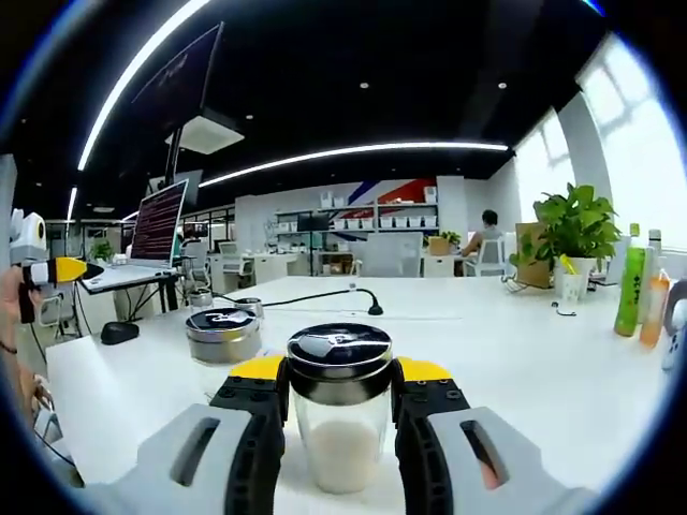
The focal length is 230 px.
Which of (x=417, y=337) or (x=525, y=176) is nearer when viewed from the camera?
(x=417, y=337)

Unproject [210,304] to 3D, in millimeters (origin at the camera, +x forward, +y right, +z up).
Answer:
(373, -248, -89)

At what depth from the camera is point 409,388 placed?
0.246 ft

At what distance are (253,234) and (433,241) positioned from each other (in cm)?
391.8

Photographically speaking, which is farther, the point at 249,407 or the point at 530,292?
the point at 530,292

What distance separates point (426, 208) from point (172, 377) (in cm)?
514.8

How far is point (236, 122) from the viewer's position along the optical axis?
2.48m

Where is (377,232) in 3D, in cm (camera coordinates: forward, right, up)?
(501.6, 79.4, 55.9)

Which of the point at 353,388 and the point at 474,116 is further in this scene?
the point at 474,116

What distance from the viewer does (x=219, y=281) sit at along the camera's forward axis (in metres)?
3.64

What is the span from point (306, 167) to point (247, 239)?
2.15 m

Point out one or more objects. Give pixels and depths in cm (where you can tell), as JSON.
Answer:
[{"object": "potted plant", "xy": [575, 238]}, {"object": "laptop", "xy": [150, 238], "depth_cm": 50.7}, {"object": "green bottle", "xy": [628, 291]}, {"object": "round metal tin", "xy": [223, 335], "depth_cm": 12.1}, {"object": "seasoning bottle", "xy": [339, 408], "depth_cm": 8.8}, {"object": "white table", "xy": [516, 364], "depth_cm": 22.2}]

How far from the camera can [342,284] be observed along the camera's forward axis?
0.99 metres

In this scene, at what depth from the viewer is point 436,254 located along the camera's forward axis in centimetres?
286.1

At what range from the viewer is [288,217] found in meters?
5.21

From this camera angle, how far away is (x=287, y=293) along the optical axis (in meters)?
0.81

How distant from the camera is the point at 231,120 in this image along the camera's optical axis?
2.38m

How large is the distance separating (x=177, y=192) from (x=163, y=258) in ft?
0.61
